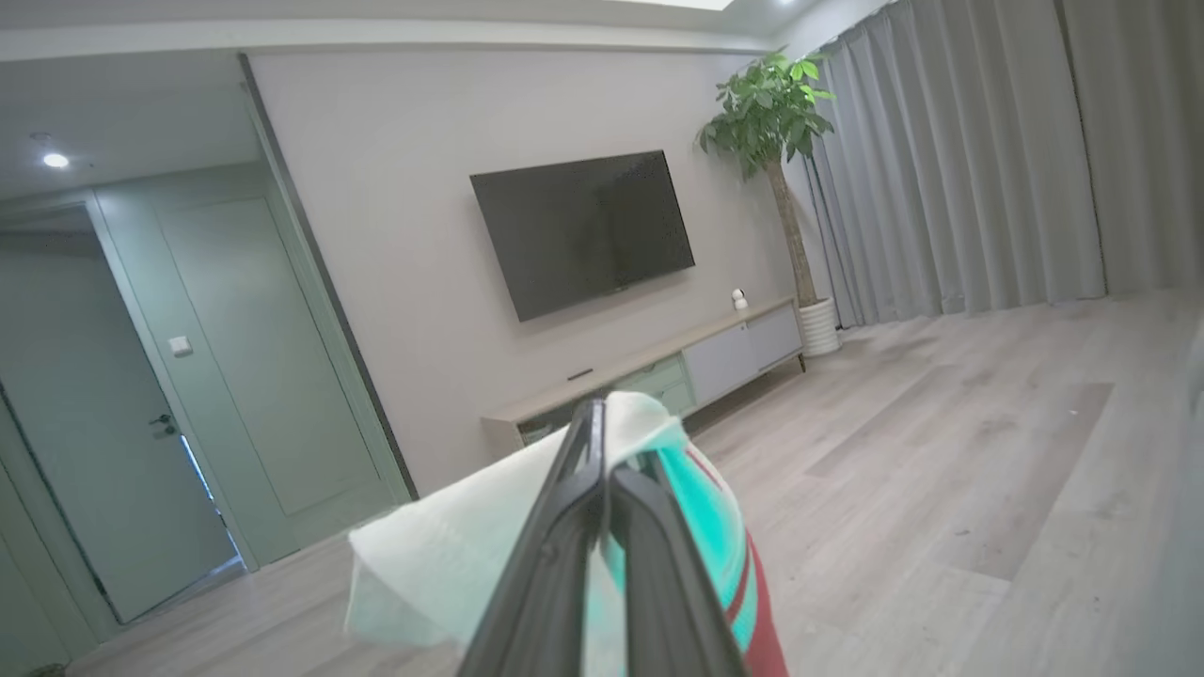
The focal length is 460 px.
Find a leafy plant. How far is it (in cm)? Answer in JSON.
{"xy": [767, 104], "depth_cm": 286.0}
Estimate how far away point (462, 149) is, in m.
2.244
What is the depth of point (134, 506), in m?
2.410
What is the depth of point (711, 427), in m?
2.579
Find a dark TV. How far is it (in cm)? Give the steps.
Pixel: (583, 230)
Edges: (566, 163), (605, 295)
Size in pixels = √((605 - 566)² + (295 - 163)²) = 138 px
True size ≈ 73.2 cm
Depth = focal length · true size / size in pixels = 460 · 73.2 / 138 = 244.0 cm
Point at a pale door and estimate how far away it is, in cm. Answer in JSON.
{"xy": [104, 424], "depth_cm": 235.4}
